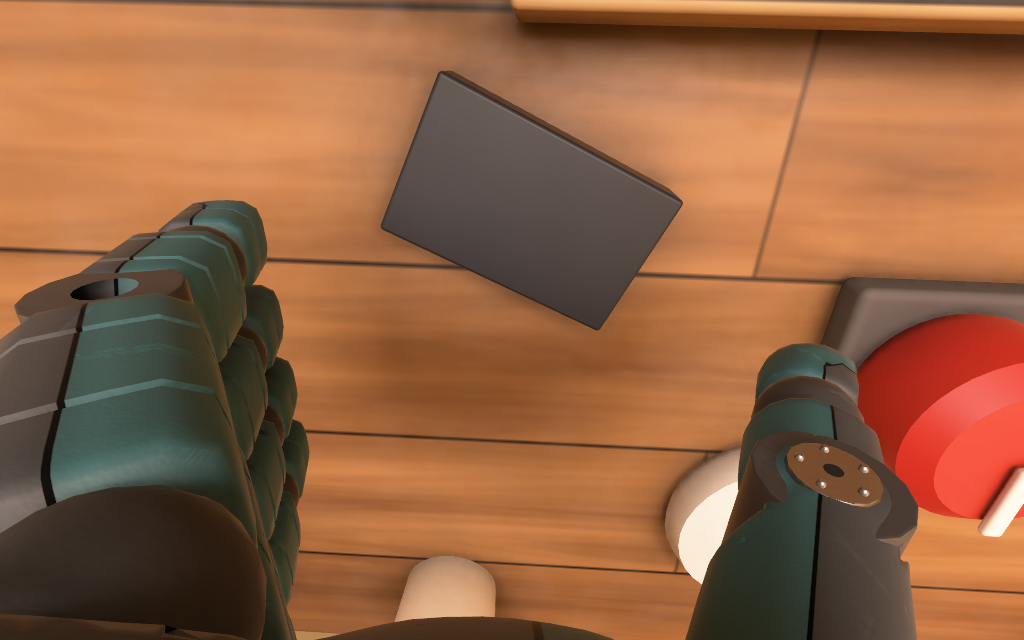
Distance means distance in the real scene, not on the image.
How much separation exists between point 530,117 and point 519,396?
16.4cm

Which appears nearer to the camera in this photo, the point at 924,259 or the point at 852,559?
the point at 852,559

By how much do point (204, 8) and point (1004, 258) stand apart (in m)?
0.40

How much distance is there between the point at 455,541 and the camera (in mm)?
368

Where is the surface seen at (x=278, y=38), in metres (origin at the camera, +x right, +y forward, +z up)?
(-0.105, 0.222, 0.127)

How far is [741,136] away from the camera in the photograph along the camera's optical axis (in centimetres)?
23.2

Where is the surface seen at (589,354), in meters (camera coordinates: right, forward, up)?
(0.045, 0.289, -0.020)

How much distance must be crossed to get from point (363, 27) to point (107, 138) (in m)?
0.14

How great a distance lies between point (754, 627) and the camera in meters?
0.08

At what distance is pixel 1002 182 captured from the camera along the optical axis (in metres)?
0.24

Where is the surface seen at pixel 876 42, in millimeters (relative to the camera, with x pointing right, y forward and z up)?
(157, 212, 119)

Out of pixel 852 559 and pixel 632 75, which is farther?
pixel 632 75

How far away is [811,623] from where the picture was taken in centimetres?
7.6

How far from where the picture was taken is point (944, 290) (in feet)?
0.80

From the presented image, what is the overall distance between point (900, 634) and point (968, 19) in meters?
0.19

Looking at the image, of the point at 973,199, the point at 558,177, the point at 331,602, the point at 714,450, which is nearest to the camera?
the point at 558,177

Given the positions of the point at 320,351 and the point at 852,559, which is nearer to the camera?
the point at 852,559

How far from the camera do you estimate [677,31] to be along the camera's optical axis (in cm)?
21.4

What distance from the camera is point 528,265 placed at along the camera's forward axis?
23.7cm

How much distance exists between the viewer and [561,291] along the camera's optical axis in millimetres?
243

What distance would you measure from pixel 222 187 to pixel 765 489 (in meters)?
0.27

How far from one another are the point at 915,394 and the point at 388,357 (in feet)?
0.88

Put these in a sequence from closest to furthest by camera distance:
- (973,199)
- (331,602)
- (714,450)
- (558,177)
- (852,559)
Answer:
(852,559) → (558,177) → (973,199) → (714,450) → (331,602)
